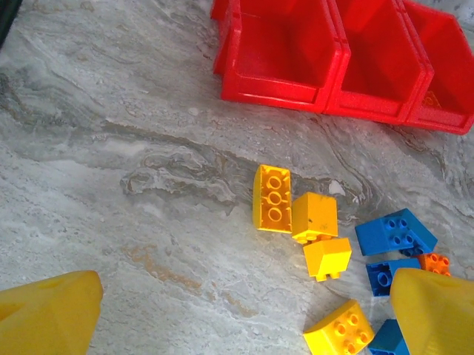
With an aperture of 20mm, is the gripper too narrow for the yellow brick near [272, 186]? Yes.
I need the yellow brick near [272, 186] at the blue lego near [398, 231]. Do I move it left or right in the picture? Right.
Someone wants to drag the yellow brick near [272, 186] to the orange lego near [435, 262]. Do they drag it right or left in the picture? Right.
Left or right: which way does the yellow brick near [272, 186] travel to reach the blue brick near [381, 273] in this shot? Right.
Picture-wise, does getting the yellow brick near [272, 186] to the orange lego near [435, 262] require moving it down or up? Down.
